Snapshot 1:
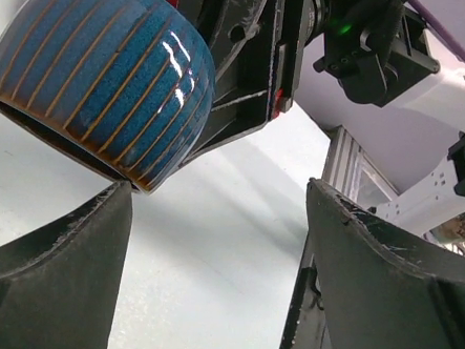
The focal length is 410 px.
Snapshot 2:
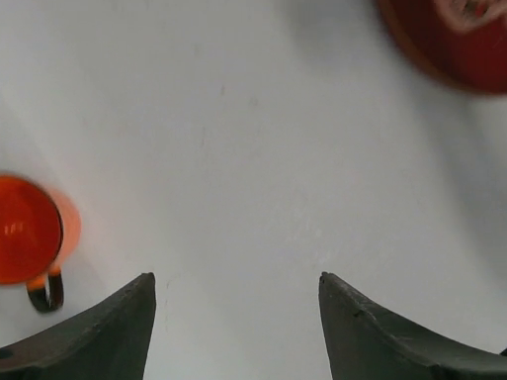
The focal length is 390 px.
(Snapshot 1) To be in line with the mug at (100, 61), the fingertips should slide 38 millimeters to the left.
